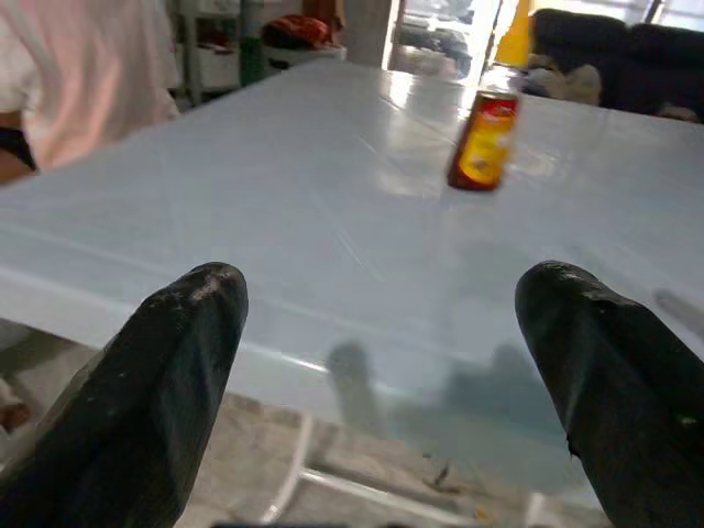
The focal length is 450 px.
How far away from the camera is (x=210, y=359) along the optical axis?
0.081m

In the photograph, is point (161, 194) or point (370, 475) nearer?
point (161, 194)

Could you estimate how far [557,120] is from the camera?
792mm

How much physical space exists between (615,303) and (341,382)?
16.0cm

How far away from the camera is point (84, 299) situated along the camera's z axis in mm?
248

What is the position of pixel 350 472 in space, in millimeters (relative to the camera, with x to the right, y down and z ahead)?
(-10, 432, 921)

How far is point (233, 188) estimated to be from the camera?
362 mm

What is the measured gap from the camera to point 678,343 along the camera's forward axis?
67 mm

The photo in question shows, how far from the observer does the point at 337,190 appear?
1.260 ft

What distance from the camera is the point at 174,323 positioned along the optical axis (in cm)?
7.0

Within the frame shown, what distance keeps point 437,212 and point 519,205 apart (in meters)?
0.089

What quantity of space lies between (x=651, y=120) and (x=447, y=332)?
876mm

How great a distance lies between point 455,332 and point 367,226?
0.120m

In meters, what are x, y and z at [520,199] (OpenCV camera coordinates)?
(0.155, -0.059, 0.419)

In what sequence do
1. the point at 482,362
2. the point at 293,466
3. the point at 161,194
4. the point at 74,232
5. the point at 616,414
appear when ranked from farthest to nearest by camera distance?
the point at 293,466
the point at 161,194
the point at 74,232
the point at 482,362
the point at 616,414

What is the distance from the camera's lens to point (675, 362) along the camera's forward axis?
0.064 meters

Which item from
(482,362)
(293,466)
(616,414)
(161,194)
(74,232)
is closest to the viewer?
(616,414)

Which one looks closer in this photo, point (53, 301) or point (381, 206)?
point (53, 301)

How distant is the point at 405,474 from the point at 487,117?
787 mm

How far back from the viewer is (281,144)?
0.458m

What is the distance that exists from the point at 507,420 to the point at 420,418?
4.0cm

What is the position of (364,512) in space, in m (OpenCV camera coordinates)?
(0.019, 0.483, 0.863)
